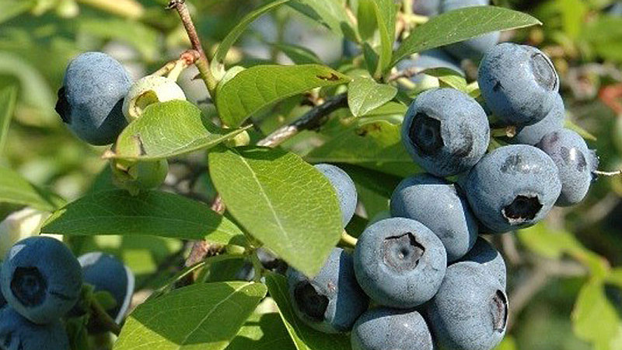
Q1. how wide would u say the blueberry seen at (513, 187) is
[millimetres] Roughly is fine.
A1. 15

Q2. What's the range from the camera to the blueberry seen at (513, 187), in millimetres? Roughly is fine.
A2. 229

Q3. How much jaw opening does the thin twig seen at (274, 141) require, in millimetres? Roughly is fine.
A3. 3

Q4. How long would a straight line from the thin twig seen at (274, 141) to the green leaf seen at (141, 218) be, in millimetres? Roughly is fine.
A4. 31

